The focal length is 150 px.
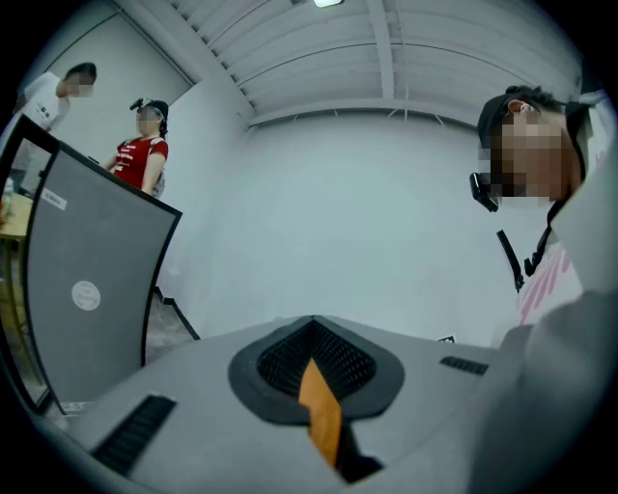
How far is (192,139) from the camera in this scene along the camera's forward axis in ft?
3.642

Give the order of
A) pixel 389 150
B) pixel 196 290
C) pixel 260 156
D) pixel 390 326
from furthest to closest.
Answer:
pixel 260 156 > pixel 196 290 > pixel 389 150 > pixel 390 326

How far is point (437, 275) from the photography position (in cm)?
61.7

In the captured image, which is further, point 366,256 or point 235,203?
point 235,203

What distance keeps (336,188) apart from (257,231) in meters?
0.674

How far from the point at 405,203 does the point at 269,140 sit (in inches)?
63.31

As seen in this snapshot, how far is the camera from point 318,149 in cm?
116.1

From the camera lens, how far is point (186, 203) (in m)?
1.230

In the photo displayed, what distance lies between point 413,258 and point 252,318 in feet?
3.486

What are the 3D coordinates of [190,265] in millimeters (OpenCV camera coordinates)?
(-1257, 205, 1287)

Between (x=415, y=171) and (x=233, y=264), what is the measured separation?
153.0 cm

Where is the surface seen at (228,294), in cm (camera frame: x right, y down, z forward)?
(-63.1, 37.7, 102.0)

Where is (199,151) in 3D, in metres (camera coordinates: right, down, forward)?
(-1.221, -1.052, 1.218)

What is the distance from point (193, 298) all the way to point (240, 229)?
838mm

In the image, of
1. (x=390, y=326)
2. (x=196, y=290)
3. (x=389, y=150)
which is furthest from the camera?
(x=196, y=290)

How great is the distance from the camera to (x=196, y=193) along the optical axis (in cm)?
129.9

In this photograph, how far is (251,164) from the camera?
1.427 metres

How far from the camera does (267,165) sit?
1.316 meters

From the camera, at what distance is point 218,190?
4.960ft

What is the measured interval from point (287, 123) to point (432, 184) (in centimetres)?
172.6

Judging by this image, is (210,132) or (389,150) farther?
(210,132)

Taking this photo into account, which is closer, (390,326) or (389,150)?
(390,326)

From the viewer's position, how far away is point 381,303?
2.242ft
